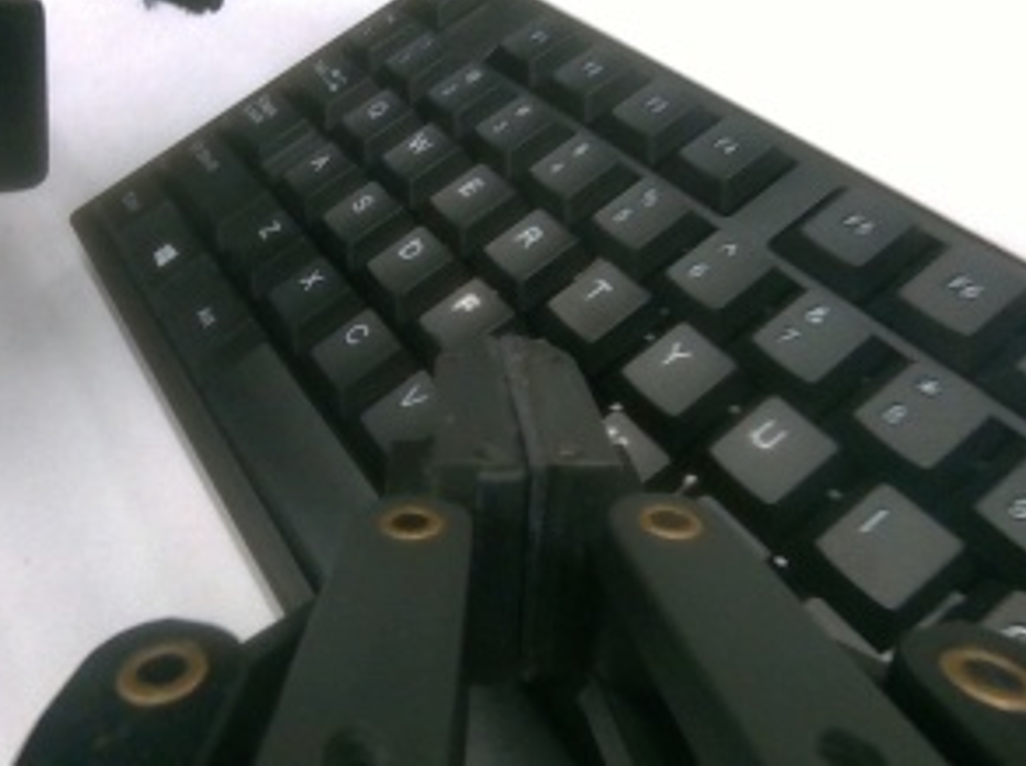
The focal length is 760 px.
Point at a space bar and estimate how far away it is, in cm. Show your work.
Position in the image: (309, 484)
Edges: (251, 485), (335, 435)
Apparent span = √((335 − 251)² + (485 − 435)²) = 98 px
Physical span ≈ 1.7 cm
Distance from the camera = focal length × physical span ÷ apparent span = 760 × 1.7 ÷ 98 = 13.2 cm
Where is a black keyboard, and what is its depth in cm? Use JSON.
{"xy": [477, 180], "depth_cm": 15.4}
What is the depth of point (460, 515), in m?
0.070
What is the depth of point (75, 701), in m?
0.053
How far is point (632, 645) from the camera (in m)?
0.068
